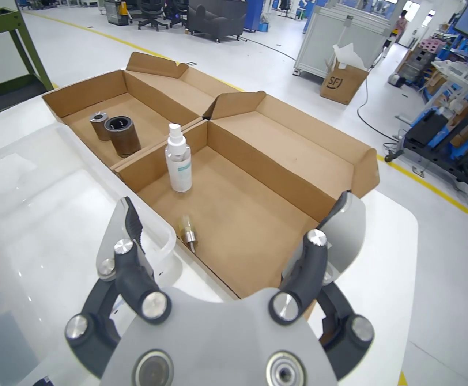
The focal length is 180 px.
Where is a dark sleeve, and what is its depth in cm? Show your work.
Location: (122, 135)
Endpoints: (111, 141), (135, 128)
Apparent size = √((135 − 111)² + (141 − 128)²) = 27 px
Actual size ≈ 5.1 cm
Distance = focal length × actual size ÷ apparent size = 180 × 5.1 ÷ 27 = 34.0 cm
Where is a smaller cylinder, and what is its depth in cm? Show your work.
Location: (98, 124)
Endpoints: (98, 112), (100, 140)
Apparent size = √((100 − 98)² + (140 − 112)²) = 28 px
Actual size ≈ 5.9 cm
Distance = focal length × actual size ÷ apparent size = 180 × 5.9 ÷ 28 = 37.9 cm
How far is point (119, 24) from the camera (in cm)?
310.6
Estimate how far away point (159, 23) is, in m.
3.20
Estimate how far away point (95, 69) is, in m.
1.89
